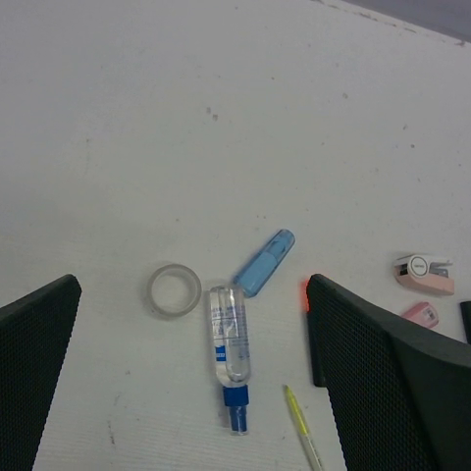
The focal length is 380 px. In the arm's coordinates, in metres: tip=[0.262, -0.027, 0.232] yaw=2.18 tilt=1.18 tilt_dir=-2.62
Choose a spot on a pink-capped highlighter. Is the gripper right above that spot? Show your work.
Pink-capped highlighter: at (422, 313)
Where the gripper would land: (148, 342)
Gap right in the picture ≈ 0.289 m
Gap up in the picture ≈ 0.032 m
Picture right, in the arm's axes = (cos(yaw), sin(yaw)) = (cos(2.18), sin(2.18)) = (-0.572, 0.820)
Picture up, in the arm's axes = (-sin(yaw), cos(yaw)) = (-0.820, -0.572)
Move = gap right × picture right + gap up × picture up = 0.289 × (-0.572, 0.820) + 0.032 × (-0.820, -0.572) = (-0.192, 0.219) m
New position = tip + move = (0.262, -0.027) + (-0.192, 0.219) = (0.070, 0.192) m
Distance to move = √((-0.192)² + 0.219²) = 0.291 m
Lined up (within 0.02 m)? 0.291 ≥ 0.02, so no
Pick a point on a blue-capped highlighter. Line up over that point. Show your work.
Blue-capped highlighter: at (260, 267)
Where the gripper would land: (148, 342)
Gap right in the picture ≈ 0.106 m
Gap up in the picture ≈ 0.073 m
Picture right, in the arm's axes = (cos(yaw), sin(yaw)) = (cos(2.18), sin(2.18)) = (-0.572, 0.820)
Picture up, in the arm's axes = (-sin(yaw), cos(yaw)) = (-0.820, -0.572)
Move = gap right × picture right + gap up × picture up = 0.106 × (-0.572, 0.820) + 0.073 × (-0.820, -0.572) = (-0.120, 0.045) m
New position = tip + move = (0.262, -0.027) + (-0.120, 0.045) = (0.142, 0.018) m
Distance to move = √((-0.120)² + 0.045²) = 0.128 m
Lined up already (within 0.02 m)? 0.128 ≥ 0.02, so no
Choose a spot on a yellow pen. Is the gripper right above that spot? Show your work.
Yellow pen: at (295, 411)
Where the gripper would land: (148, 342)
Gap right in the picture ≈ 0.141 m
Gap up in the picture ≈ -0.062 m
Picture right, in the arm's axes = (cos(yaw), sin(yaw)) = (cos(2.18), sin(2.18)) = (-0.572, 0.820)
Picture up, in the arm's axes = (-sin(yaw), cos(yaw)) = (-0.820, -0.572)
Move = gap right × picture right + gap up × picture up = 0.141 × (-0.572, 0.820) + (-0.062) × (-0.820, -0.572) = (-0.030, 0.151) m
New position = tip + move = (0.262, -0.027) + (-0.030, 0.151) = (0.232, 0.124) m
Distance to move = √((-0.030)² + 0.151²) = 0.154 m
Lined up (within 0.02 m)? 0.154 ≥ 0.02, so no
